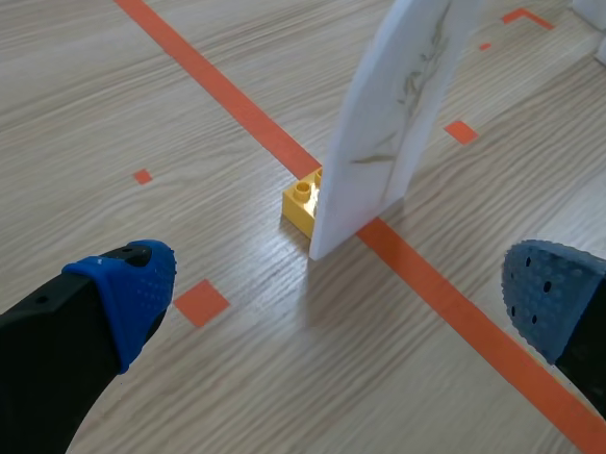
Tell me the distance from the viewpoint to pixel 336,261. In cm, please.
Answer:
22.4 cm
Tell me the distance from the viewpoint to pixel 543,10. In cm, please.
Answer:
41.3 cm
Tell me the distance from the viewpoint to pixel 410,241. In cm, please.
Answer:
23.7 cm
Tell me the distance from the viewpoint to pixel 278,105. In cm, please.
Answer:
29.2 cm
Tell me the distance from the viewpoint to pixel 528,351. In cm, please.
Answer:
20.5 cm
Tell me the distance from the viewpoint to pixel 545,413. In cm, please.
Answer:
18.8 cm
